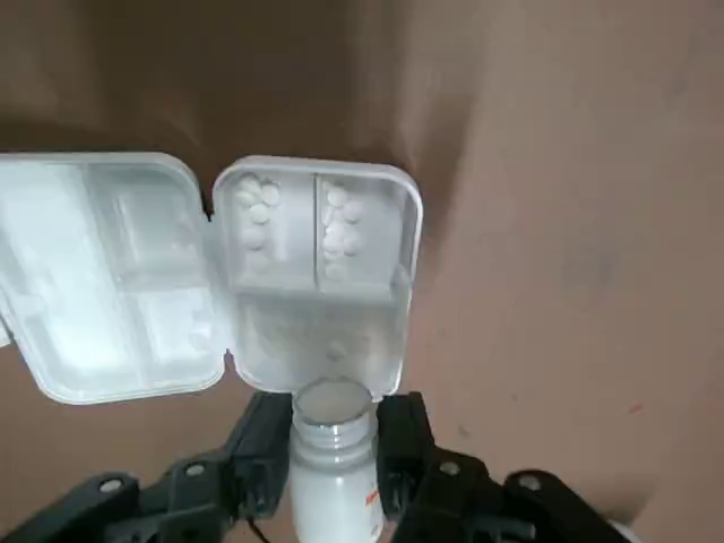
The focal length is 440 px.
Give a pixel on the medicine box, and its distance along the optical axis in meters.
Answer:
(316, 273), 0.173 meters

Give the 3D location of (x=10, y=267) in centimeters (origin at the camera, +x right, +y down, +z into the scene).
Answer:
(-12.7, -0.3, 15.6)

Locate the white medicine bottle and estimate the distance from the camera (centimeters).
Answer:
(330, 474), 12.0 centimeters

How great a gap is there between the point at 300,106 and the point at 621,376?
0.220 meters

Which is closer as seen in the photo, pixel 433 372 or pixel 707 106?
pixel 707 106

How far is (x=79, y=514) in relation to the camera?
83mm

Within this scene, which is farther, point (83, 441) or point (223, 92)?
point (83, 441)

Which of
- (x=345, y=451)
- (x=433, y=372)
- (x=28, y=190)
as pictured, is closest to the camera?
(x=345, y=451)

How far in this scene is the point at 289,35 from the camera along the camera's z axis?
0.468 ft

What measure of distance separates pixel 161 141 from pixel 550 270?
17.1 cm

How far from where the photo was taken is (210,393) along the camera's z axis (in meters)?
0.230

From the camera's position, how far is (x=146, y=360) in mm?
194

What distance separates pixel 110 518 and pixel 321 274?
0.342 ft

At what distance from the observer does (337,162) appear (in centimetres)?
15.1

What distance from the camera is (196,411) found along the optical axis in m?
0.237

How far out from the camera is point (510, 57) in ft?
0.492

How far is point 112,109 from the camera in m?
0.151

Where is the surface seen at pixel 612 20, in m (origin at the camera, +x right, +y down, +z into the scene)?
(0.083, -0.086, 0.145)

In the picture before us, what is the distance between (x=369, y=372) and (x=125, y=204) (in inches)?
4.61
